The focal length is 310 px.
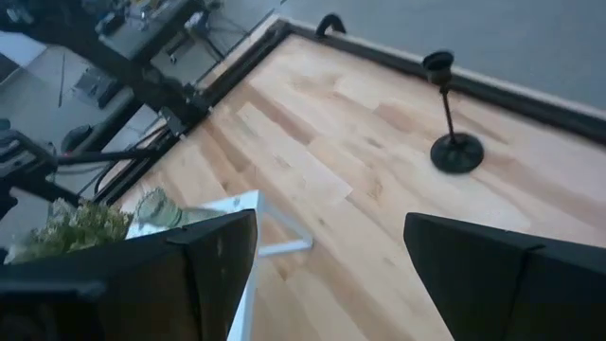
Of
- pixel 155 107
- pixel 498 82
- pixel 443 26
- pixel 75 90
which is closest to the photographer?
pixel 498 82

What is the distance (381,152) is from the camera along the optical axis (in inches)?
19.54

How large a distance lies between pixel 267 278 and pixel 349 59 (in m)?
0.48

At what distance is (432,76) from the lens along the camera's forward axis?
32.1cm

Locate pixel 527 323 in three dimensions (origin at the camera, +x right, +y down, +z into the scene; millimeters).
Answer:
(45, 31, 61)

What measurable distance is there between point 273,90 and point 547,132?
1.790 ft

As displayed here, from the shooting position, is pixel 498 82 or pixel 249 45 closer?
pixel 498 82

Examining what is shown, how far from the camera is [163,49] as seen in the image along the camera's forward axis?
3.565 ft

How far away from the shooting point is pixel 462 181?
0.41m

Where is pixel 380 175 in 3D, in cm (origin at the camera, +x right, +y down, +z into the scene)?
(11.9, 0.6, 47.4)

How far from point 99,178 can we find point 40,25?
0.50 meters

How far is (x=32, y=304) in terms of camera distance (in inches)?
1.45

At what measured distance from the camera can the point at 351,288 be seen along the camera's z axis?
402 millimetres

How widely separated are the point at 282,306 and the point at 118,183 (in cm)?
66.1

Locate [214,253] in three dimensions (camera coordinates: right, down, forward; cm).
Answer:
(-2.1, 2.0, 7.4)

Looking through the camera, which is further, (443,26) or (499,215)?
(443,26)

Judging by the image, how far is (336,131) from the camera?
569mm

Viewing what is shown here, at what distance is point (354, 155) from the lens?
1.701 feet

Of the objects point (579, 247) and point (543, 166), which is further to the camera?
point (543, 166)

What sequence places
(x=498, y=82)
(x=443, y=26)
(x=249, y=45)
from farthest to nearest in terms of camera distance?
(x=443, y=26) > (x=249, y=45) > (x=498, y=82)

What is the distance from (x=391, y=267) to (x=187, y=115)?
67.1 cm

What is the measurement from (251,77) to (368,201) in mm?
535

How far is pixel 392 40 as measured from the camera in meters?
2.02
